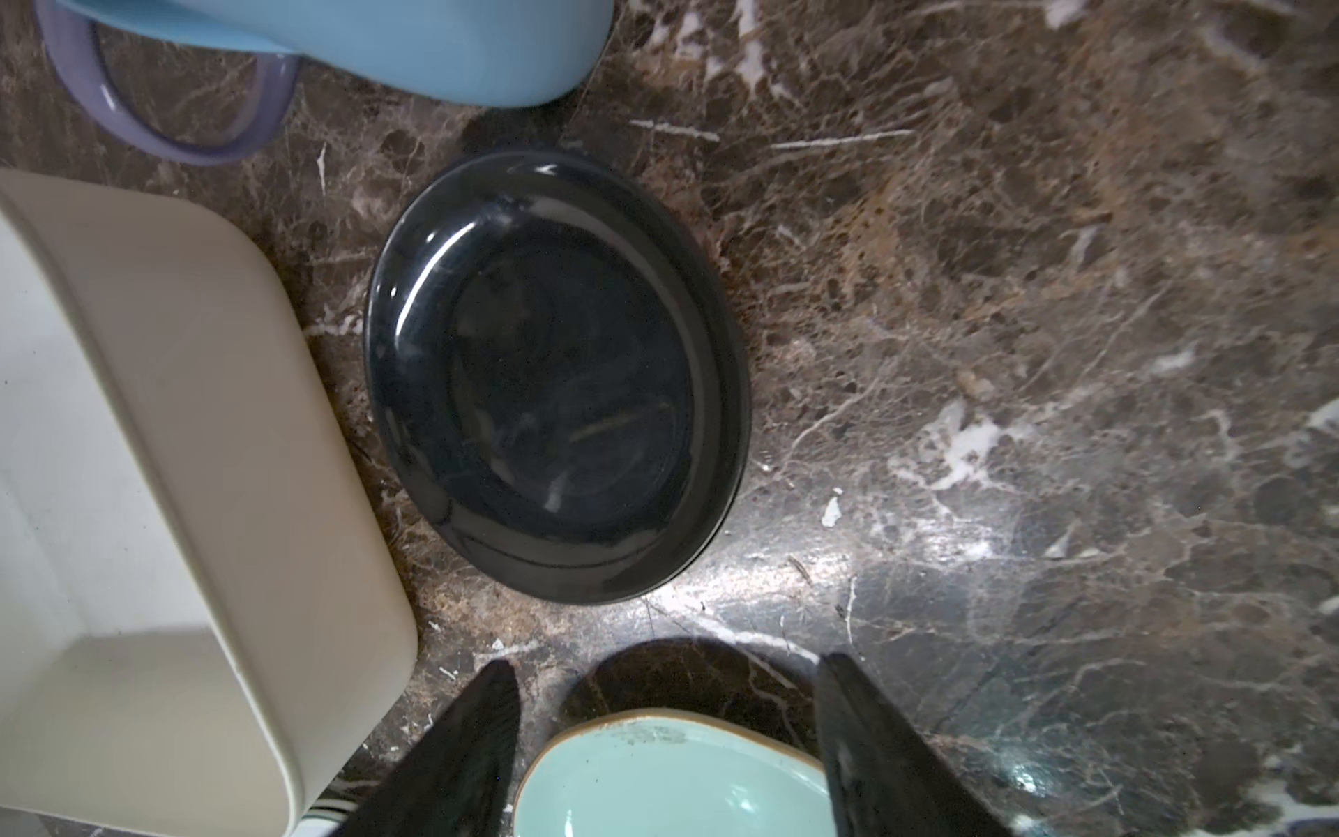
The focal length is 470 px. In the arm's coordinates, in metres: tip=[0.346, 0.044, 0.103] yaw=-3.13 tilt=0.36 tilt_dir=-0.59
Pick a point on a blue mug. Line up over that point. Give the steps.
Blue mug: at (499, 54)
Spot straight below the gripper: (722, 527)
Offset right in the picture ≈ -0.054 m
Offset up in the picture ≈ 0.123 m
Picture right, in the arm's axes = (cos(yaw), sin(yaw)) = (cos(-3.13), sin(-3.13)) = (-1.000, -0.012)
Picture up, in the arm's axes = (-sin(yaw), cos(yaw)) = (0.012, -1.000)
Move = offset right × picture right + offset up × picture up = -0.054 × (-1.000, -0.012) + 0.123 × (0.012, -1.000) = (0.055, -0.122) m
Target = tip + move = (0.346, 0.044) + (0.055, -0.122) = (0.401, -0.078) m
Distance to move = √(0.055² + (-0.122)²) = 0.134 m
Lined up before the move (within 0.02 m)? 0.134 ≥ 0.02, so no
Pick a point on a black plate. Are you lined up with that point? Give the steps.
Black plate: at (560, 367)
Spot straight below the gripper: (722, 527)
Offset right in the picture ≈ -0.067 m
Offset up in the picture ≈ 0.043 m
Picture right, in the arm's axes = (cos(yaw), sin(yaw)) = (cos(-3.13), sin(-3.13)) = (-1.000, -0.012)
Picture up, in the arm's axes = (-sin(yaw), cos(yaw)) = (0.012, -1.000)
Move = offset right × picture right + offset up × picture up = -0.067 × (-1.000, -0.012) + 0.043 × (0.012, -1.000) = (0.068, -0.042) m
Target = tip + move = (0.346, 0.044) + (0.068, -0.042) = (0.414, 0.002) m
Distance to move = √(0.068² + (-0.042)²) = 0.080 m
Lined up (within 0.02 m)? 0.080 ≥ 0.02, so no
